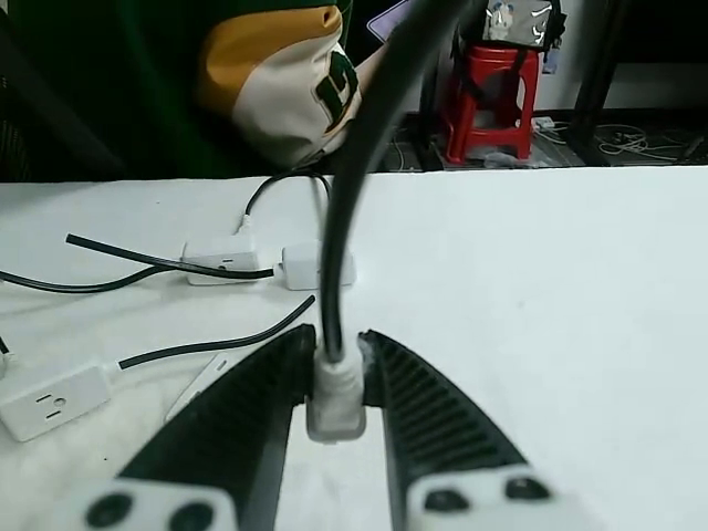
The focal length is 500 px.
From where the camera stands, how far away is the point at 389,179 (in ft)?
1.53

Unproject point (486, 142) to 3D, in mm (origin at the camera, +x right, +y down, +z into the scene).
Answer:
(429, -438, 1769)

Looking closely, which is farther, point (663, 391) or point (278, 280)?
point (278, 280)

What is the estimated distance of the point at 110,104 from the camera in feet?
1.48

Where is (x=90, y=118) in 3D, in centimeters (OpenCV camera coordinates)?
(-24.8, -13.3, 45.2)

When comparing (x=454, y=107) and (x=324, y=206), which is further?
(x=454, y=107)

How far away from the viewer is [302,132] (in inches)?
21.37

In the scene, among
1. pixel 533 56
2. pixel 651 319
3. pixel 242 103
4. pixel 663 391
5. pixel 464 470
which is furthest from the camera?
pixel 533 56

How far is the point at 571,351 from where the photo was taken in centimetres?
31.0

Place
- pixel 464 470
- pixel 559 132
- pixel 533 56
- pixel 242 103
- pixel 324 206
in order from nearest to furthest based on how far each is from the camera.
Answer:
pixel 464 470
pixel 324 206
pixel 242 103
pixel 533 56
pixel 559 132

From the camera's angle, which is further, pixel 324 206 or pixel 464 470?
pixel 324 206

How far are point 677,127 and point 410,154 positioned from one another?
111.4 cm

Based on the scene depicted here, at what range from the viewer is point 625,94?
195.0 cm

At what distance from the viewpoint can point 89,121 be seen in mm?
452

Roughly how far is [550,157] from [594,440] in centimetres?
170.2

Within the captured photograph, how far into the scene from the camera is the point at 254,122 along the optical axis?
52.7 cm

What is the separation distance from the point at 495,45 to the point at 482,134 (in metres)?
0.29

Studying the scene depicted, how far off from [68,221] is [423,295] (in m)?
0.30

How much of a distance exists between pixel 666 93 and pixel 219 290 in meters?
2.17

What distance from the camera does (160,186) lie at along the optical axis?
17.90 inches

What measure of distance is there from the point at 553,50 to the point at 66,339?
1751 millimetres

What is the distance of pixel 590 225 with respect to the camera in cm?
41.3

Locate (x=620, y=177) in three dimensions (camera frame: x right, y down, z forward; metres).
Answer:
(0.240, -0.083, 0.472)
